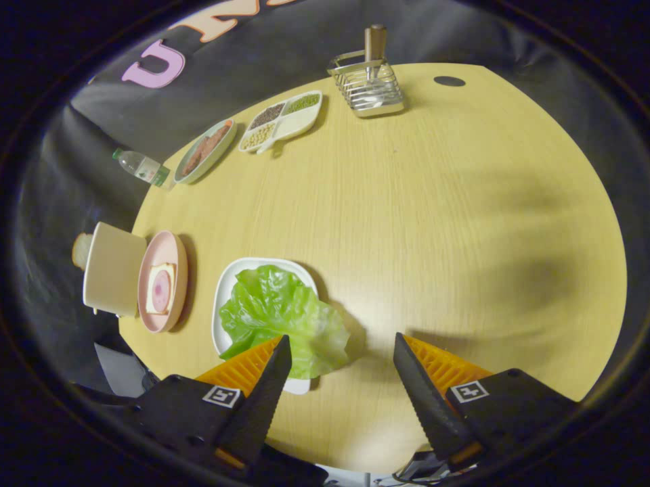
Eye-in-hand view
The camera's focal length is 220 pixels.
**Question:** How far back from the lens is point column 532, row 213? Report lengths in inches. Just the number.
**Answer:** 5.4

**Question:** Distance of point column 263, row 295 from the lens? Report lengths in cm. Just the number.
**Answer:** 20.1

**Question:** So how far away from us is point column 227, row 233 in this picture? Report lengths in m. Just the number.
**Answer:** 0.296

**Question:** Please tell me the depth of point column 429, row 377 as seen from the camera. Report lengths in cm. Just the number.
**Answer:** 7.7

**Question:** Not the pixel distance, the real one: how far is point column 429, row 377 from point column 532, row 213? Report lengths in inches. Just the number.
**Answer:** 7.5

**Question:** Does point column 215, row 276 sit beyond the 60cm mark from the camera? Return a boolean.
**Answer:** False

